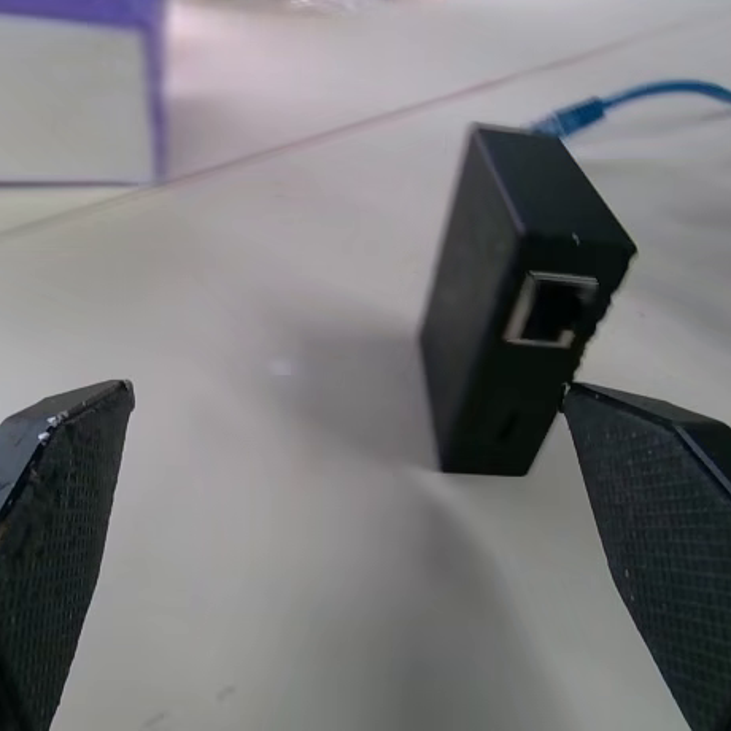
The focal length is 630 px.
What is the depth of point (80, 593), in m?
0.08
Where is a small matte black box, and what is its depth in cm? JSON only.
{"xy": [536, 255], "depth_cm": 10.3}
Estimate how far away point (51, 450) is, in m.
0.07
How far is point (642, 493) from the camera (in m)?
0.08
